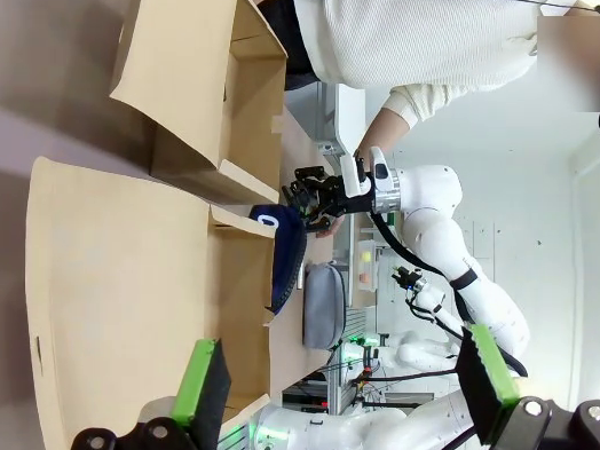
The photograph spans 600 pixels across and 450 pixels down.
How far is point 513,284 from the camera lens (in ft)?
10.423

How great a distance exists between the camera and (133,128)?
41.3cm

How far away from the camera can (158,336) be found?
0.319 meters

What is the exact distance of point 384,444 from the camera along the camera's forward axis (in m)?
0.874

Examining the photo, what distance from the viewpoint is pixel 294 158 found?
92.4cm

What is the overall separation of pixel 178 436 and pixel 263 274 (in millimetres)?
488

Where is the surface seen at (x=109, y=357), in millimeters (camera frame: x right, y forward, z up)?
(-136, 262, -92)

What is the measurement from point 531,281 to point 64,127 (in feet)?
11.808

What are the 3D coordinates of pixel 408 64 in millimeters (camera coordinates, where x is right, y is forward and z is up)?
(218, 788, 330)

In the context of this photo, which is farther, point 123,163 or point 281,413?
point 281,413

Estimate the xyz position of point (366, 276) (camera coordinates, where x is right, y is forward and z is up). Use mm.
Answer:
(383, 2347, -295)

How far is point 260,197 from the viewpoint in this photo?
52.6 centimetres

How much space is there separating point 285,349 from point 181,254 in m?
0.558

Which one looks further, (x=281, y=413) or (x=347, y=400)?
(x=347, y=400)

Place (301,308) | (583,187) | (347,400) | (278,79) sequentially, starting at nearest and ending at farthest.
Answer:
(278,79) < (301,308) < (347,400) < (583,187)

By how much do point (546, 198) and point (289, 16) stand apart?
129.04 inches

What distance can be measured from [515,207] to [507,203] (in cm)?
8.3

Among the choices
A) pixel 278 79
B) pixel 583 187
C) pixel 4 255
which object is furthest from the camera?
pixel 583 187

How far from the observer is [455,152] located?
3476 mm

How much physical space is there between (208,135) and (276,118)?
0.234 metres

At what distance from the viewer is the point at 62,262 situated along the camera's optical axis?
234mm

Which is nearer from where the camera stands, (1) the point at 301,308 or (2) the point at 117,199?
(2) the point at 117,199

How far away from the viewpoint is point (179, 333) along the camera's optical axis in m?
0.346
